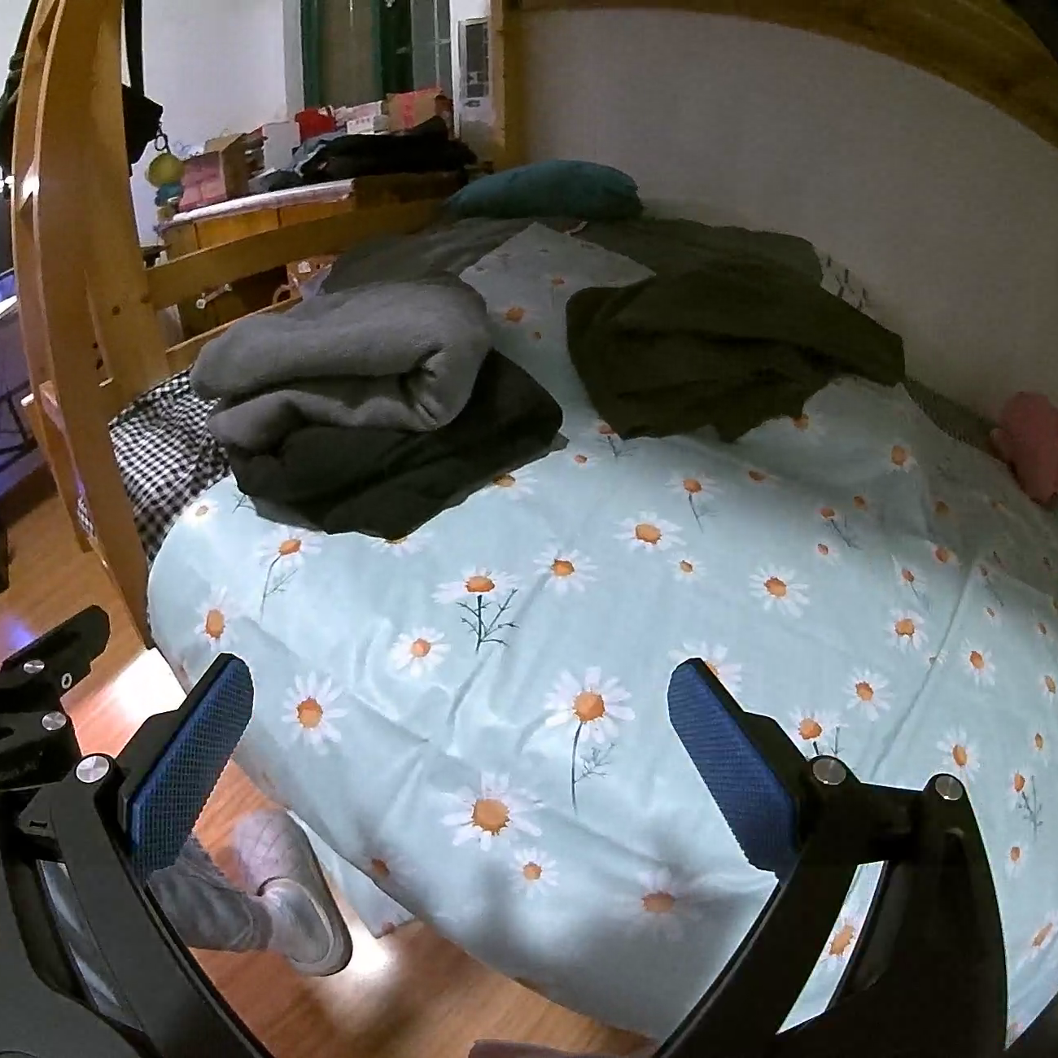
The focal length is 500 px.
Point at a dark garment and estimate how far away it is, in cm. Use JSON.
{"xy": [334, 479], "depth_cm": 41.5}
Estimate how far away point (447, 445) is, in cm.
45.2
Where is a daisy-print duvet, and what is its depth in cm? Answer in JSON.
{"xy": [461, 721], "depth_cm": 32.3}
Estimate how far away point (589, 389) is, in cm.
60.2
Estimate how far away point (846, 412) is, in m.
0.507
